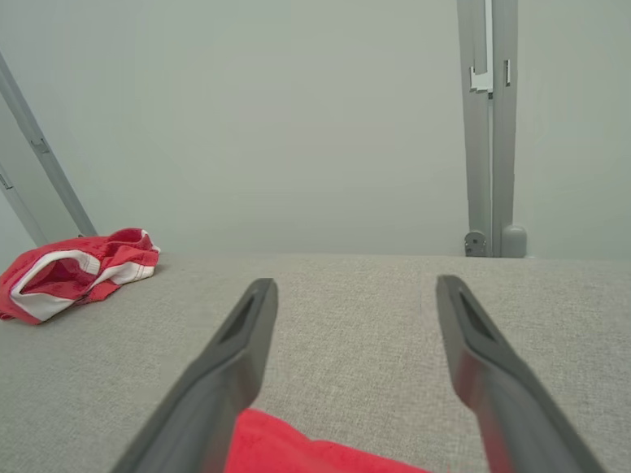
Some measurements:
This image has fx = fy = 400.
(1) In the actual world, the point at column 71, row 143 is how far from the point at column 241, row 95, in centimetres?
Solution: 45.2 centimetres
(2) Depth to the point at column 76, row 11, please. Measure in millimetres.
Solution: 716 millimetres
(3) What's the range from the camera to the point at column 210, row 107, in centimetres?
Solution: 70.5 centimetres
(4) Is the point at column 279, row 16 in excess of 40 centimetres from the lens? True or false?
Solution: true
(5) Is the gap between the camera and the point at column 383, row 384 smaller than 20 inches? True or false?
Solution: true
